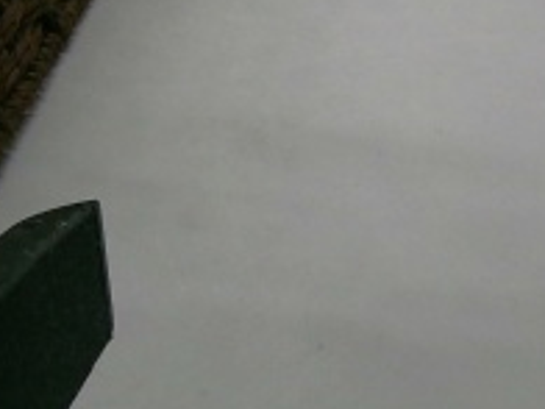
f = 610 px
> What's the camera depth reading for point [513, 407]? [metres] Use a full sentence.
Seen from the camera, point [513, 407] lies at a depth of 0.135 m.
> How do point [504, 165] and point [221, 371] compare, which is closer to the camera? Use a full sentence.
From the camera's viewpoint, the closer of point [504, 165] and point [221, 371] is point [221, 371].
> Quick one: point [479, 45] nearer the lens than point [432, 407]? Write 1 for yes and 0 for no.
0
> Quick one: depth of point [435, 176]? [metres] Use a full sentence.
From where the picture was taken, point [435, 176] is about 0.175 m away.
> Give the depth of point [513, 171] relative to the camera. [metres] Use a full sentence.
The range from the camera to point [513, 171] is 0.176 m.
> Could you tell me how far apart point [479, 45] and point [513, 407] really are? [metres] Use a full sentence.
Measured in 3D, the distance from point [479, 45] to point [513, 407] is 0.130 m.
